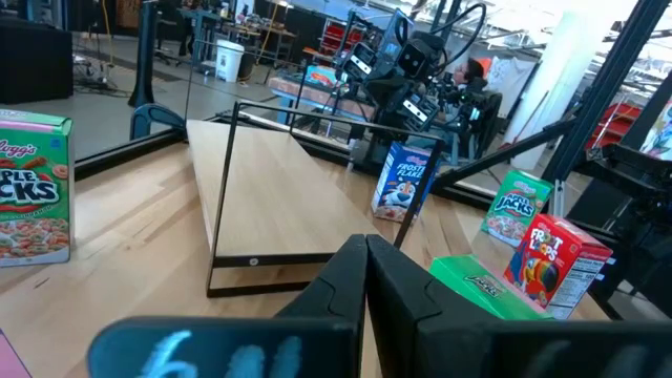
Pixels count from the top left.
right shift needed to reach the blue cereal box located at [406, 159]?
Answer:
Yes
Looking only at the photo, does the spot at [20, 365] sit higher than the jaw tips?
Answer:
No
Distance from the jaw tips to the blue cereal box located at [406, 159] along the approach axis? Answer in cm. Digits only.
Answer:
41.9
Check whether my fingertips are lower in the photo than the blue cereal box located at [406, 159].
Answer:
Yes
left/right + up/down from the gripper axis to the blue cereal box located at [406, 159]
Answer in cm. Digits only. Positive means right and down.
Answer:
(9.5, 7.7)
